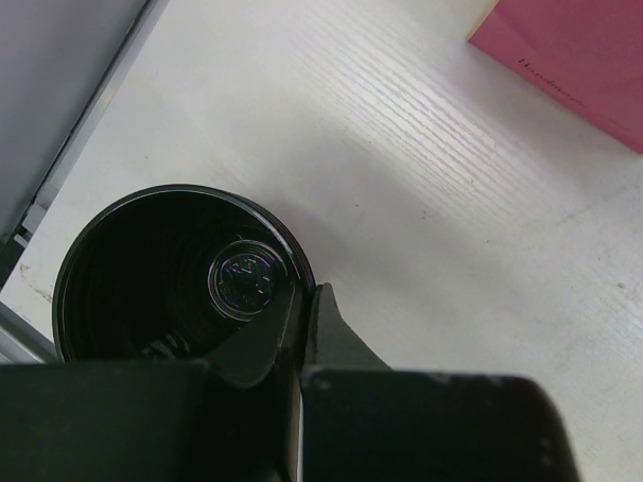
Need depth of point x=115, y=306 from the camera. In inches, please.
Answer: Roughly 6.6in
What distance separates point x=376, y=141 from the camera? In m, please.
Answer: Roughly 0.230m
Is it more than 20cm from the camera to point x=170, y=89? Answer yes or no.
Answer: Yes
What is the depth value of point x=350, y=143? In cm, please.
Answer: Roughly 23.3cm
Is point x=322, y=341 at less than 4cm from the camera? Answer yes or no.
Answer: No
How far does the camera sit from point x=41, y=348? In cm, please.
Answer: Roughly 29.7cm
